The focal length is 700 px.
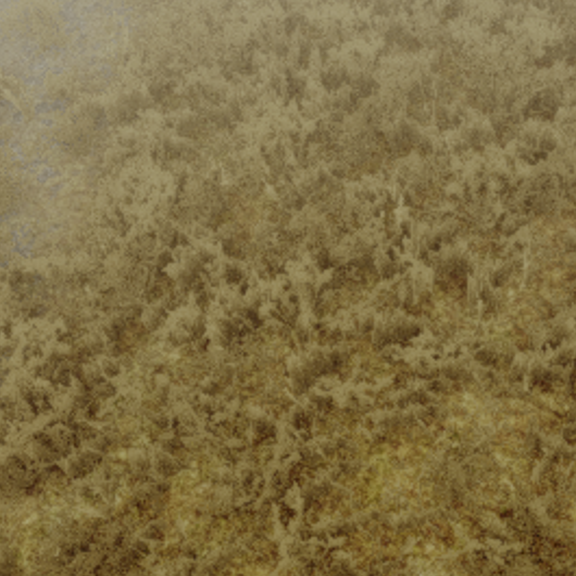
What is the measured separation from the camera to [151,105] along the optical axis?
23.0ft

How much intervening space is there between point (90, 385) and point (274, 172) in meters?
2.35

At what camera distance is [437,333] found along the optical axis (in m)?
5.05

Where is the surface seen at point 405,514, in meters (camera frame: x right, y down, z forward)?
(0.75, 1.41, 4.39)

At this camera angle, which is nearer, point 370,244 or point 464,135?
point 370,244

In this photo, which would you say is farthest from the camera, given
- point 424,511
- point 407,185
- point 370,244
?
point 407,185

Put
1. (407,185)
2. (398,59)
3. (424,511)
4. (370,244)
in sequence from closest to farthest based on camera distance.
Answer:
(424,511) → (370,244) → (407,185) → (398,59)

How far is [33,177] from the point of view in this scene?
669cm

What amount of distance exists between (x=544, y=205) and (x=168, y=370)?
10.4 ft

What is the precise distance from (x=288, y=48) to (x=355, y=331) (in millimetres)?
3520

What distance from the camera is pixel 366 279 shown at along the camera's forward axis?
5.45 meters

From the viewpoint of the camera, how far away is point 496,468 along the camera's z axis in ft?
14.5

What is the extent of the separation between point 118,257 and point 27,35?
4.01 metres

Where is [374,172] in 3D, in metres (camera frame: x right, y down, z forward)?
(0.78, -1.02, 6.07)

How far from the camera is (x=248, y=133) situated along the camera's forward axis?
19.1 ft

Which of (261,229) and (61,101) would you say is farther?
(61,101)

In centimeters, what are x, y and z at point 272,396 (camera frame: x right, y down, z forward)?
(-10, 76, 498)

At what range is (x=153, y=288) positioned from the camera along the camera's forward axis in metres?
5.84

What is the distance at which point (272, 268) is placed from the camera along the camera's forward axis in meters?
5.68

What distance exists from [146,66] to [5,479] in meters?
3.99

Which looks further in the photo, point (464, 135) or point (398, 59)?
point (398, 59)

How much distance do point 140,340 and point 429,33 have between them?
4.01 meters

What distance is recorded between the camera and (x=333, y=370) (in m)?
5.06
